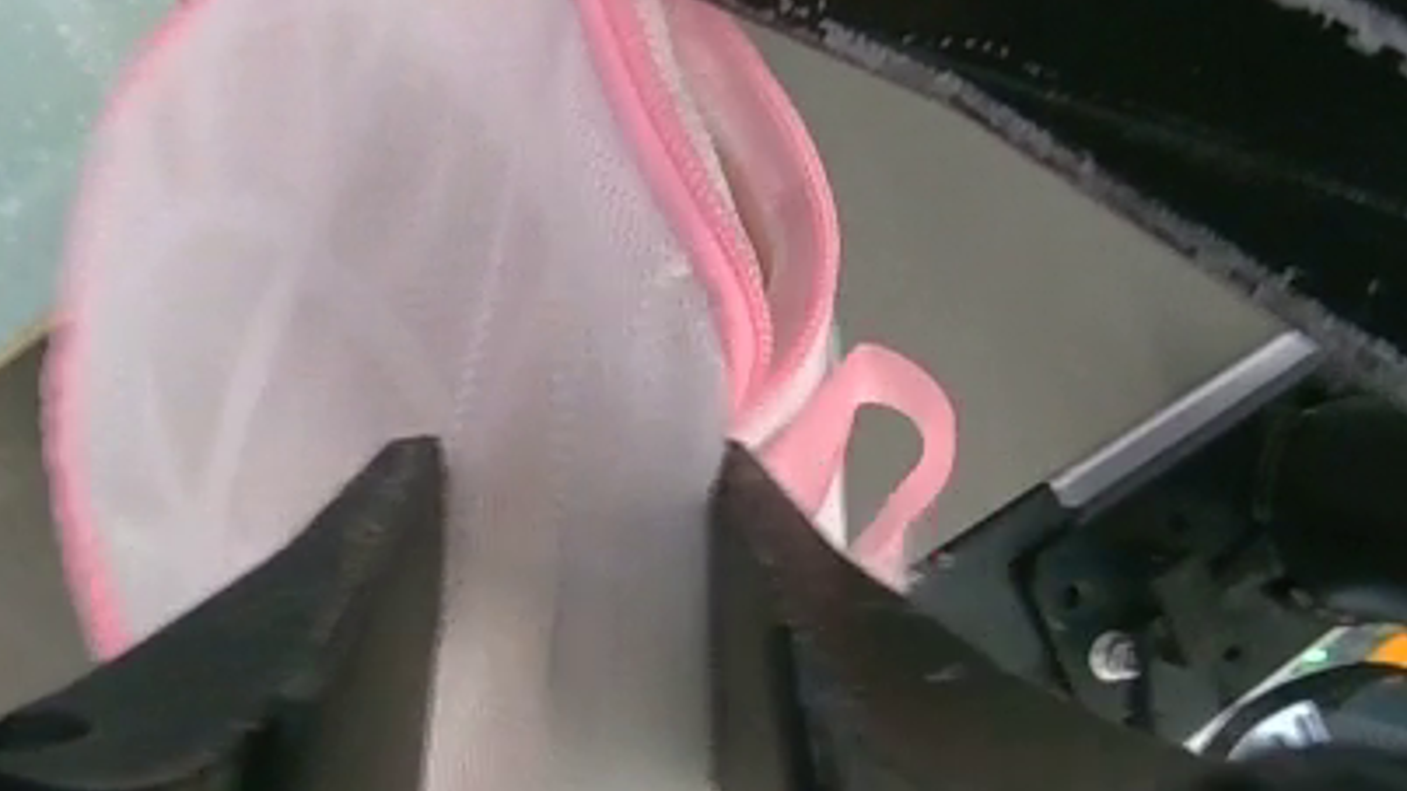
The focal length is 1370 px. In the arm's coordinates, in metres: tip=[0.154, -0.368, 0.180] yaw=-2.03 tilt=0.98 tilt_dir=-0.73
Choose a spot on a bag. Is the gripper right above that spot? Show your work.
Bag: pixel (400, 229)
Going straight down, the gripper lands at: (565, 475)
Error right in the picture ≈ -0.017 m
Error up in the picture ≈ 0.026 m
Picture right, in the arm's axes = (cos(yaw), sin(yaw)) = (cos(-2.03), sin(-2.03)) = (-0.443, -0.896)
Picture up, in the arm's axes = (-sin(yaw), cos(yaw)) = (0.896, -0.443)
Move = error right × picture right + error up × picture up = -0.017 × (-0.443, -0.896) + 0.026 × (0.896, -0.443) = (0.031, 0.004) m
Goal = tip + move = (0.154, -0.368) + (0.031, 0.004) = (0.185, -0.364) m
Distance to move = √(0.031² + 0.004²) = 0.031 m
Lined up (within 0.02 m)? 0.031 ≥ 0.02, so no
